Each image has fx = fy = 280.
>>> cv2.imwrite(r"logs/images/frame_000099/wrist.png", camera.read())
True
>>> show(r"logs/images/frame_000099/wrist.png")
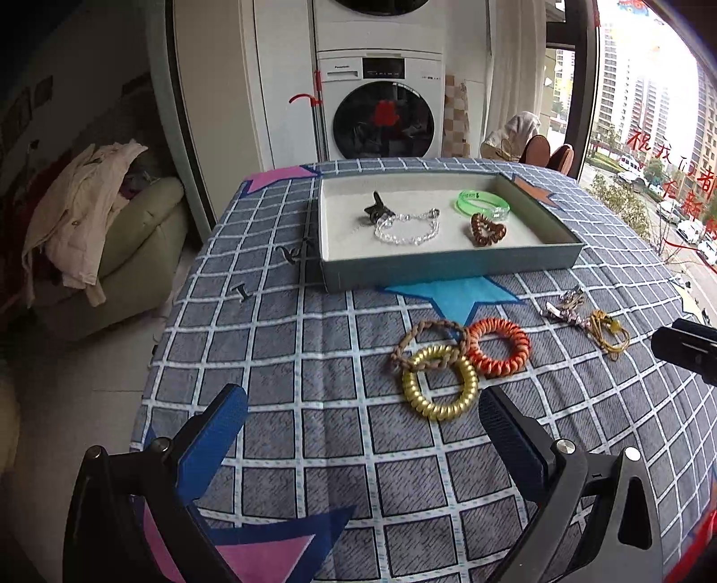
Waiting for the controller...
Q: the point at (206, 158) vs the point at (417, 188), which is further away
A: point at (206, 158)
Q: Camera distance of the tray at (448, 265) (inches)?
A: 9.2
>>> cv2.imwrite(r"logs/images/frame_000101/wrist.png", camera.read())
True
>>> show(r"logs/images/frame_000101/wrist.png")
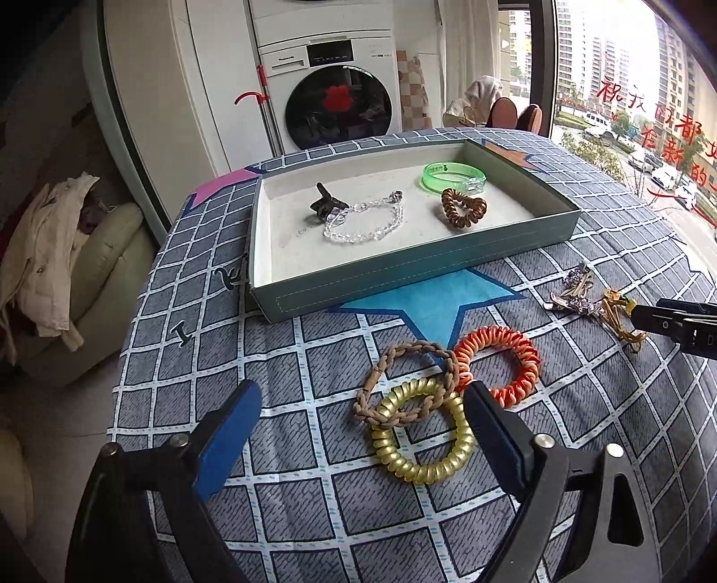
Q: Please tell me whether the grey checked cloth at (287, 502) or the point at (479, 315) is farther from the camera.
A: point at (479, 315)
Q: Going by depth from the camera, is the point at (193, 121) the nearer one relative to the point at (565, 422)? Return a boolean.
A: False
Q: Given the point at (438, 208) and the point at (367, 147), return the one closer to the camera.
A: point at (438, 208)
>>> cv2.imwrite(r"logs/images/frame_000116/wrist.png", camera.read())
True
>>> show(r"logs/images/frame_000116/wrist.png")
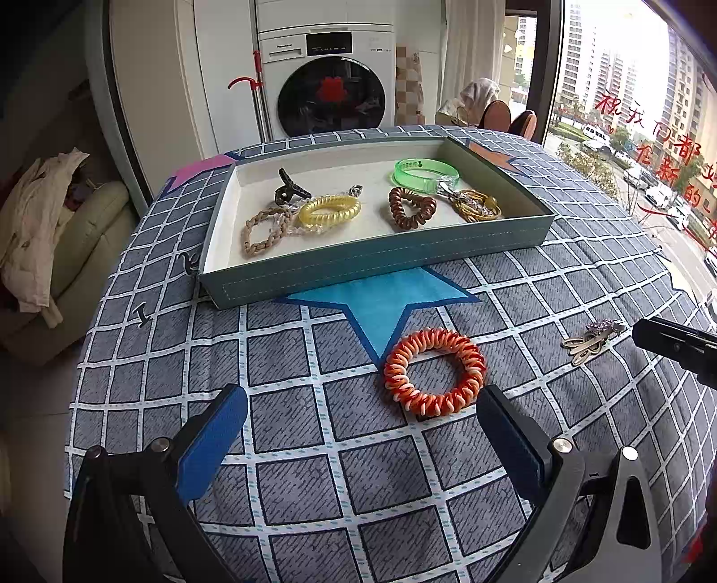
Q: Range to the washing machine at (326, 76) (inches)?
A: 34.8
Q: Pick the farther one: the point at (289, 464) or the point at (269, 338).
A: point at (269, 338)
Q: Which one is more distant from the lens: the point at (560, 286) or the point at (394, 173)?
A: point at (394, 173)
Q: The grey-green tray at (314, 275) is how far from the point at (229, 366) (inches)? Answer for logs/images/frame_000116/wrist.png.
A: 3.1
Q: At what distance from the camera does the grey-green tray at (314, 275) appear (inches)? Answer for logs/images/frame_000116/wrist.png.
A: 7.0
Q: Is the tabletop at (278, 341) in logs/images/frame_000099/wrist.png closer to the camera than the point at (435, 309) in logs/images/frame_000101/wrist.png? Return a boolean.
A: False
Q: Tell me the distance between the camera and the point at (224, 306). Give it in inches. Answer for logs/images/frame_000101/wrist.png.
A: 8.0
